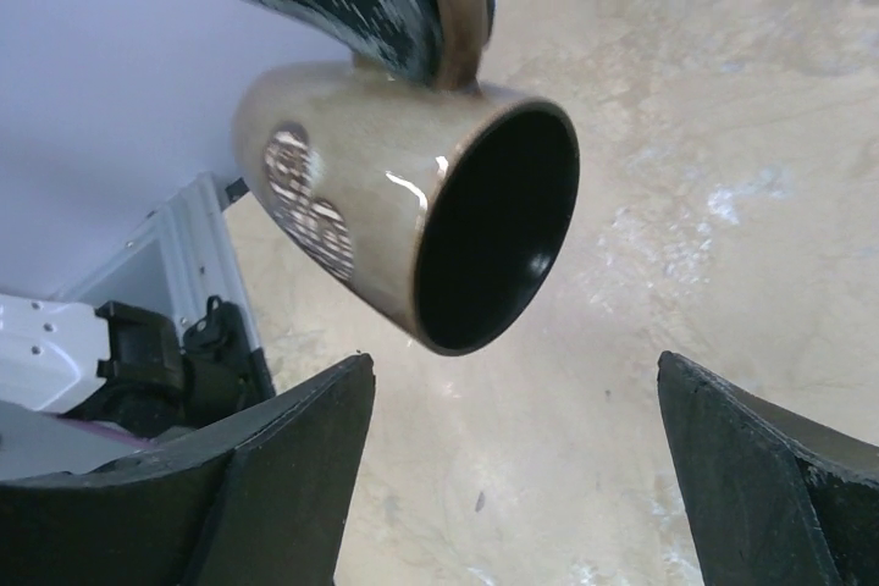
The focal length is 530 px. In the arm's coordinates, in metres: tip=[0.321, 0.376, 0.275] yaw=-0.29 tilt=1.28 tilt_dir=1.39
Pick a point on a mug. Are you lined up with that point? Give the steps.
Mug: at (394, 208)
Going straight down, the gripper lands at: (635, 487)
Gap right in the image ≈ -0.002 m
Gap up in the image ≈ 0.021 m
Image right, in the arm's axes = (cos(yaw), sin(yaw)) = (cos(-0.29), sin(-0.29)) = (0.958, -0.286)
Image up, in the arm's axes = (-sin(yaw), cos(yaw)) = (0.286, 0.958)
Move = gap right × image right + gap up × image up = -0.002 × (0.958, -0.286) + 0.021 × (0.286, 0.958) = (0.004, 0.021) m
Goal = tip + move = (0.321, 0.376) + (0.004, 0.021) = (0.325, 0.397) m
Distance to move = √(0.004² + 0.021²) = 0.021 m
Lined up (within 0.02 m)? 0.021 ≥ 0.02, so no
